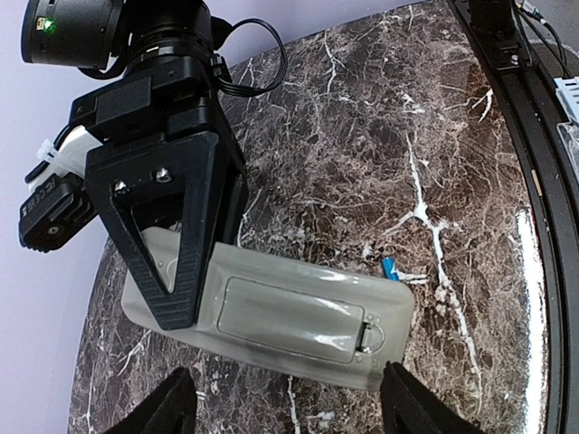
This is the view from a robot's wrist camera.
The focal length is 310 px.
Of the two, point (x=61, y=57) and point (x=337, y=353), which is closest to the camera?
point (x=337, y=353)

Which has the larger depth value, point (x=263, y=271) or point (x=116, y=70)?
point (x=116, y=70)

Tell me how far into the scene point (x=416, y=80) sits, measured from the camera. [mm] A rough figure will do.
356 mm

Based on this photo, what's the distance between point (x=492, y=414) and point (x=42, y=369), in mm? A rough figure will do.
699 mm

depth from camera for point (x=492, y=414)
[mm] A rough figure will do.
172 mm

Need depth of point (x=42, y=369) from the camera. [mm] A rough figure will do.
429 mm

